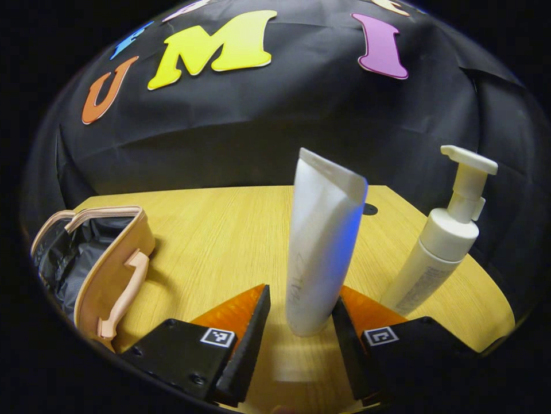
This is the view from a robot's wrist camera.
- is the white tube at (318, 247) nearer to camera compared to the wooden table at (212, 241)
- yes
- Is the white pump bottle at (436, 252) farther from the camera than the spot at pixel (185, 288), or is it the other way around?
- the spot at pixel (185, 288)
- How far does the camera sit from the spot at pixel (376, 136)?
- roughly 35.9 centimeters
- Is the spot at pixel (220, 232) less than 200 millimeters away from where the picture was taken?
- no
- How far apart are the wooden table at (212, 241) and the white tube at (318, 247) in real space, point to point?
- roughly 22.4 centimeters
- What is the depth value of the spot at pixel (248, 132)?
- roughly 37.3 centimeters
